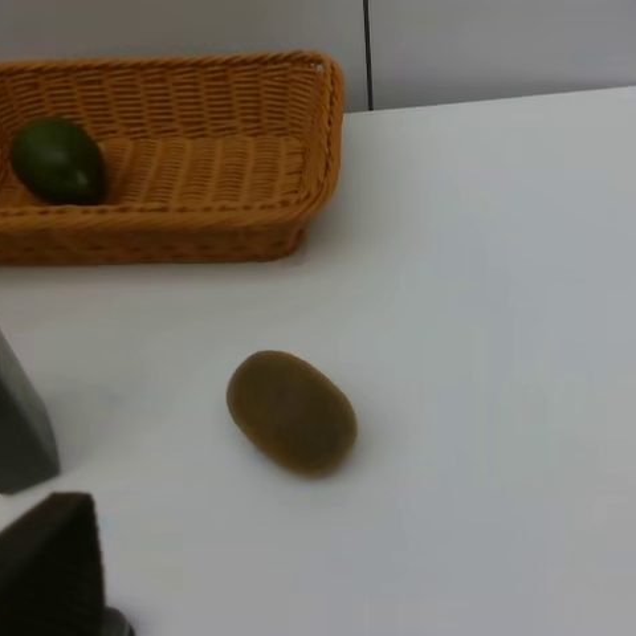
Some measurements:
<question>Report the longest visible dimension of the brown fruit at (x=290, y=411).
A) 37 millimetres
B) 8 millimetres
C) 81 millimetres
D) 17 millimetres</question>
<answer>C) 81 millimetres</answer>
